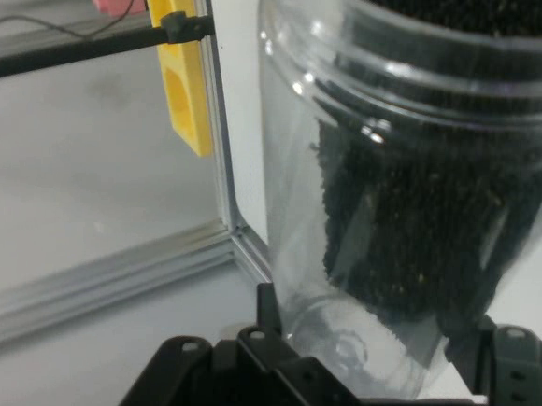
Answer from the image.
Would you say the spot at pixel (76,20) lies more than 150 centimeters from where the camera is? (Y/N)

Y

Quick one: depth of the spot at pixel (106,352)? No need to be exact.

80 centimeters

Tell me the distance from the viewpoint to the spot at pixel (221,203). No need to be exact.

96 centimeters

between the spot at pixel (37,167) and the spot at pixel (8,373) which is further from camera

The spot at pixel (37,167)

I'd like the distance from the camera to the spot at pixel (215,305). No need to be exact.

88 centimeters

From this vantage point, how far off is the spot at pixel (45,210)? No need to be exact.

112 centimeters

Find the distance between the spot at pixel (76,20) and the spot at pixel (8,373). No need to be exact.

157 centimeters

